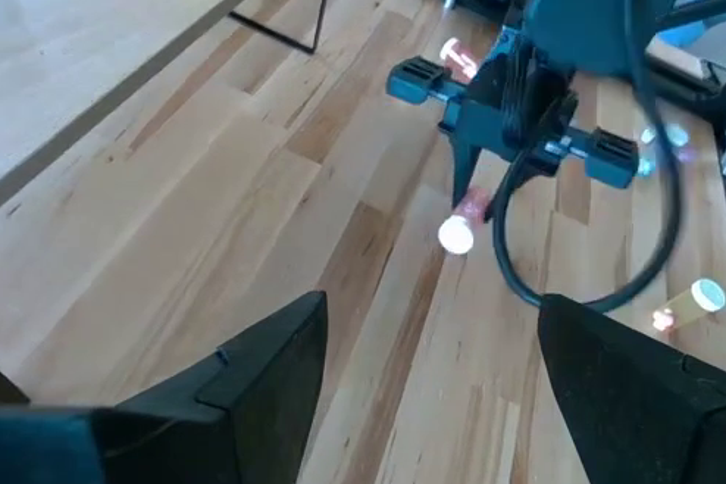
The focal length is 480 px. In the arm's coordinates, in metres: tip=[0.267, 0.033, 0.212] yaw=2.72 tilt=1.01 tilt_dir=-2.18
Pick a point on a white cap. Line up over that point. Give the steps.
White cap: at (709, 293)
Spot straight below the gripper: (313, 480)
Offset right in the image ≈ 0.300 m
Offset up in the image ≈ 0.140 m
Image right, in the arm's axes = (cos(yaw), sin(yaw)) = (cos(2.72), sin(2.72)) = (-0.912, 0.409)
Image up, in the arm's axes = (-sin(yaw), cos(yaw)) = (-0.409, -0.912)
Move = offset right * image right + offset up * image up = 0.300 * (-0.912, 0.409) + 0.140 * (-0.409, -0.912) = (-0.331, -0.005) m
Target = tip + move = (0.267, 0.033) + (-0.331, -0.005) = (-0.064, 0.028) m
Distance to move = sqrt((-0.331)^2 + (-0.005)^2) = 0.331 m
Lined up before moving (within 0.02 m)? 0.331 >= 0.02, so no
